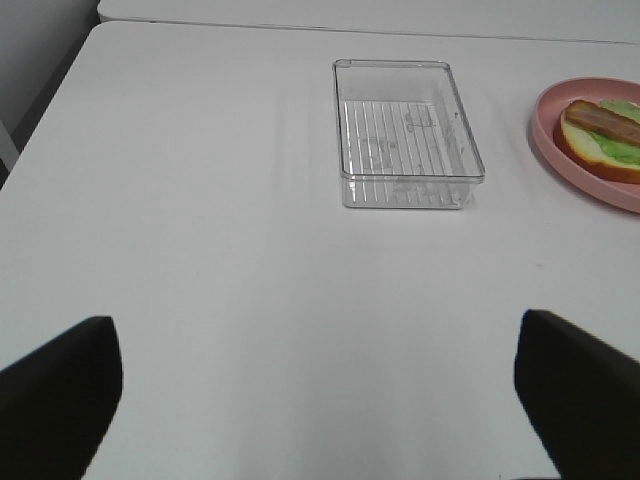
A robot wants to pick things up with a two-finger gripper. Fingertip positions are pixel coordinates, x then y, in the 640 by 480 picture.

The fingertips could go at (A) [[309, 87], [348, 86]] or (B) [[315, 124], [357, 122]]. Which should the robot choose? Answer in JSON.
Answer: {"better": "B", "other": "finger_hits_object"}

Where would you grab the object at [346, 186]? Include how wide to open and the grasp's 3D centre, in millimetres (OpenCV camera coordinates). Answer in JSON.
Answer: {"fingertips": [[433, 130], [468, 113]], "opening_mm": 53, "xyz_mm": [146, -106, 542]}

